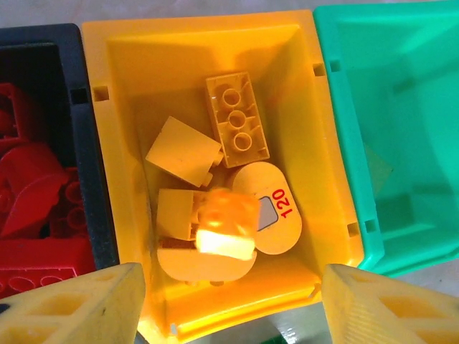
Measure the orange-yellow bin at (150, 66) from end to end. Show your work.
Actual size ≈ 18.0 cm
Endpoints: (194, 18), (254, 318)
Apparent size = √((254 - 194)² + (318 - 18)²) = 306 px
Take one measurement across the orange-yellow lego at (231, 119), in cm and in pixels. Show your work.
Actual size ≈ 3.4 cm
Endpoints: (212, 124), (258, 113)
Apparent size = √((258 - 212)² + (124 - 113)²) = 47 px
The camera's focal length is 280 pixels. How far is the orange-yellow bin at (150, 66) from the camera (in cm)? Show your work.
Depth = focal length · actual size / apparent size = 280 · 18.0 / 306 = 16.5 cm
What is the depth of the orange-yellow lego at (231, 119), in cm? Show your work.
Depth = focal length · actual size / apparent size = 280 · 3.4 / 47 = 20.3 cm
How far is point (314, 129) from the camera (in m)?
0.158
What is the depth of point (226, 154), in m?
0.195
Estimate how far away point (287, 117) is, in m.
0.187
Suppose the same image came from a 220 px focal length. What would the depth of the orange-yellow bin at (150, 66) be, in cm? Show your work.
Depth = focal length · actual size / apparent size = 220 · 18.0 / 306 = 12.9 cm
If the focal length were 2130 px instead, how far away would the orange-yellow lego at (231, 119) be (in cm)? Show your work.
Depth = focal length · actual size / apparent size = 2130 · 3.4 / 47 = 154.1 cm
